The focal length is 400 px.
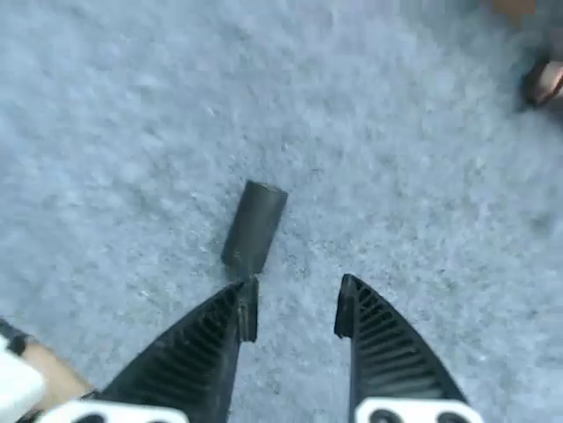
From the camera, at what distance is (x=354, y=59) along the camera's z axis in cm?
16.1

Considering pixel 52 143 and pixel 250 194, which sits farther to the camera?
pixel 52 143

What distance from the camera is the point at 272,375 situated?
16.5cm

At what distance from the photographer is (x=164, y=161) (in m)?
0.170

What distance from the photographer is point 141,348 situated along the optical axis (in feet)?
0.565

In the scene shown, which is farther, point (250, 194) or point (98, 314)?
point (98, 314)

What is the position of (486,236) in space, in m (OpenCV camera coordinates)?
(0.075, 0.010, 0.154)

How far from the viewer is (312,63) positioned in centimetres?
16.3

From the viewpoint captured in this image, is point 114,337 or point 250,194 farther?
point 114,337

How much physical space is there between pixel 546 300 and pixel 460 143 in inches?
2.69

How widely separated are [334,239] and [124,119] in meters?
0.104

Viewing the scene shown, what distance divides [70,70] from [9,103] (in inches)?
1.31

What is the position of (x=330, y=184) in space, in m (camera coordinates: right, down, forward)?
(0.016, -0.011, 0.162)

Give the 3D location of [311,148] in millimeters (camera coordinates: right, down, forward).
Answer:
(8, -26, 163)

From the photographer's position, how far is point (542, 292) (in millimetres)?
152

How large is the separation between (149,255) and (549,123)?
16.9 cm

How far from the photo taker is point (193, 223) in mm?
169

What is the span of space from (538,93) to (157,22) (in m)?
0.154

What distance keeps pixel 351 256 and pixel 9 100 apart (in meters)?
0.168

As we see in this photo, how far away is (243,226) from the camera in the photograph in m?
0.152

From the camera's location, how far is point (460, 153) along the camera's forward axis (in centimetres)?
15.6
